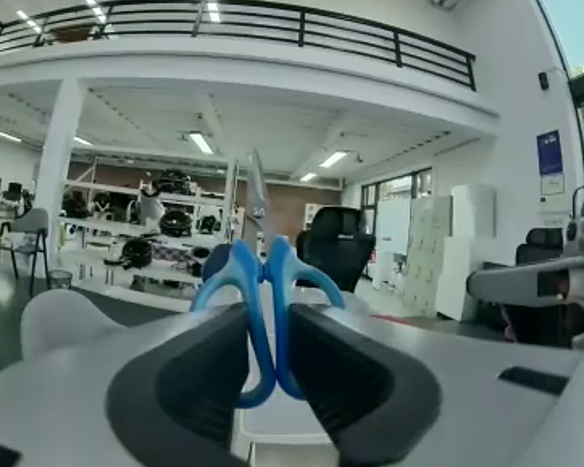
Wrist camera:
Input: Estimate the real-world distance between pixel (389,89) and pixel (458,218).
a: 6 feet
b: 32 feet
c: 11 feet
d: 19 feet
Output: a
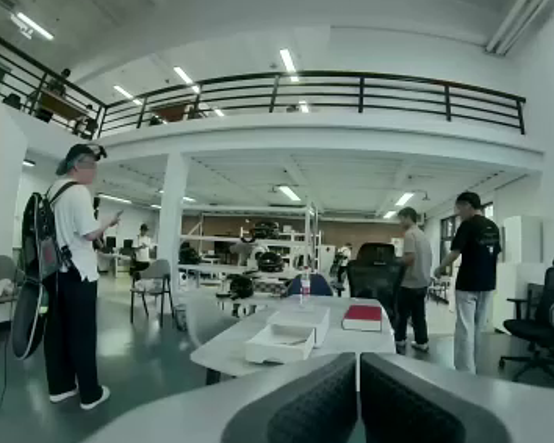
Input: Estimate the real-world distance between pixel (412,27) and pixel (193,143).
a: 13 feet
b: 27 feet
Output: a
